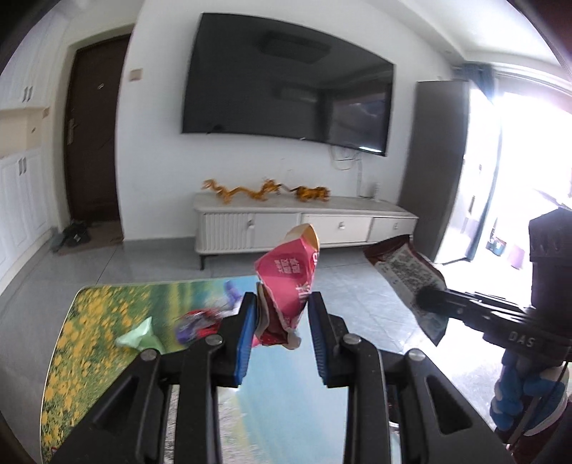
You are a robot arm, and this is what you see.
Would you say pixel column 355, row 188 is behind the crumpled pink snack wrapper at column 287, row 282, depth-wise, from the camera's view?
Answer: Yes.
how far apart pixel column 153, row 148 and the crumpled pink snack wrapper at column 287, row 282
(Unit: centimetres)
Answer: 143.1 cm
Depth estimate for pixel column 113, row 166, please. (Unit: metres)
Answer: Around 1.499 m.
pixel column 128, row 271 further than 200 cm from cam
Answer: No.
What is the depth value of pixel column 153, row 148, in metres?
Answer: Maybe 1.122 m.
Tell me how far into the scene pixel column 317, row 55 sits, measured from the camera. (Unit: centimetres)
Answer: I'd say 107.1 cm.
